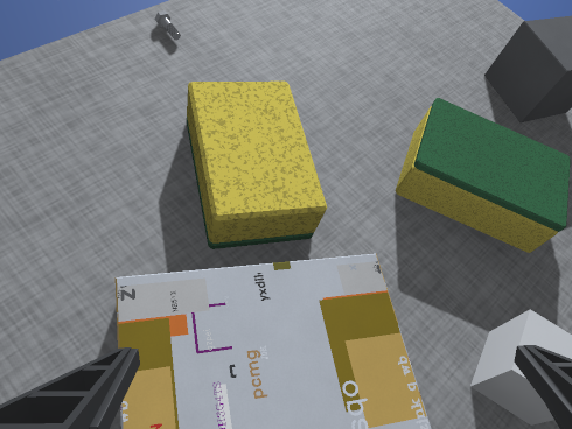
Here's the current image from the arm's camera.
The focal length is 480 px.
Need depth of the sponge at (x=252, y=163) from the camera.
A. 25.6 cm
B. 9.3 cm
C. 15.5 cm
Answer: A. 25.6 cm
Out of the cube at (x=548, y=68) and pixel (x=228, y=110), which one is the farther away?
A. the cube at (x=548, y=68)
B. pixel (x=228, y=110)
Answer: A. the cube at (x=548, y=68)
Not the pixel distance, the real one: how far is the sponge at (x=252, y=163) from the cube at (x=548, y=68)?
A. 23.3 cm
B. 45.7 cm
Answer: A. 23.3 cm
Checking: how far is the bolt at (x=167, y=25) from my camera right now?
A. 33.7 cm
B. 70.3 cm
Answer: A. 33.7 cm
